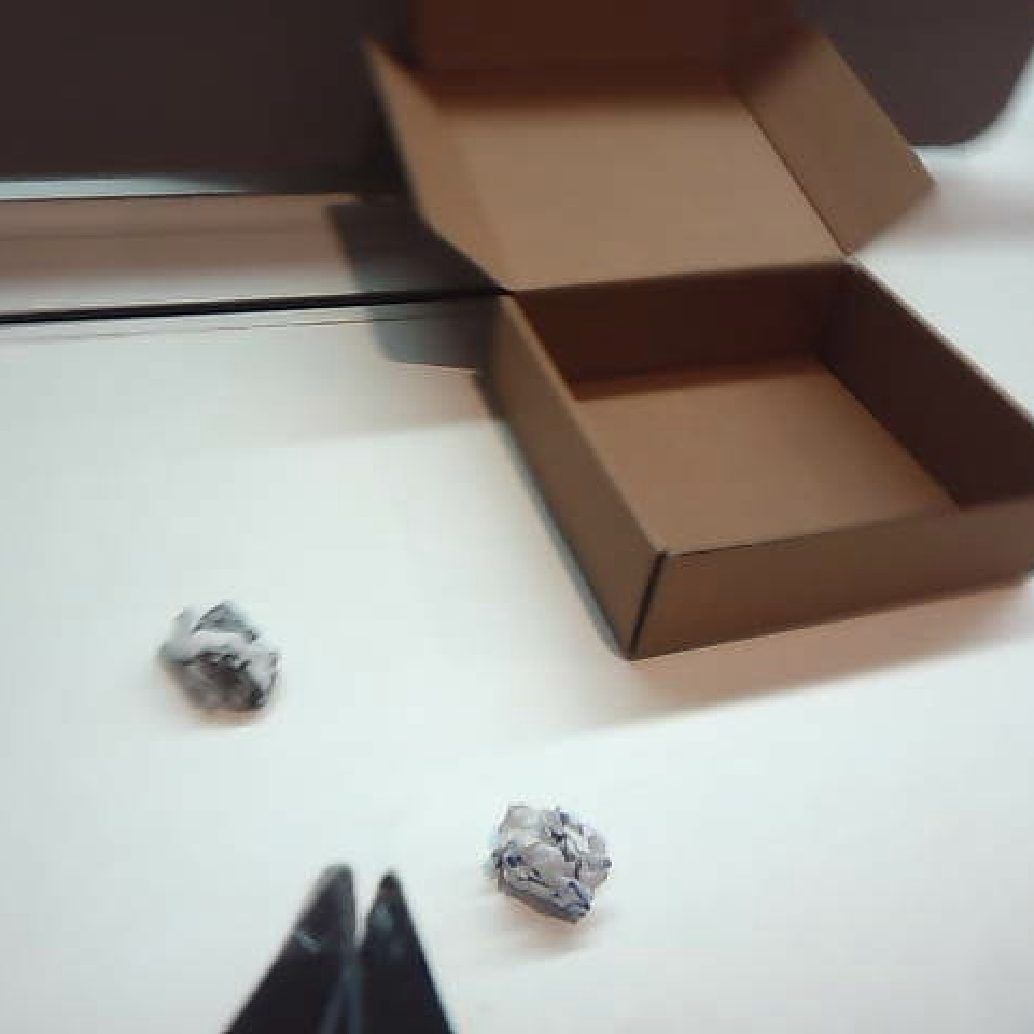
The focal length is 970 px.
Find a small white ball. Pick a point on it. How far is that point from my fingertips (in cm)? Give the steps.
Where the fingertips would meet: at (364, 911), depth ≈ 9.5 cm
Small white ball: at (550, 858), depth ≈ 30.8 cm
Ahead = object depth − fingertip depth = 30.8 − 9.5 = 21.3 cm
Right of the fingertips ≈ 3.8 cm
Down from the fingertips ≈ 6.9 cm
Straight-line distance = √(ahead² + right² + down²) = √(21.3² + 3.8² + 6.9²) = 22.7 cm
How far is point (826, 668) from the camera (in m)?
0.402
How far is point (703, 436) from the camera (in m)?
0.504
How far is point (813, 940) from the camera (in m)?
0.321
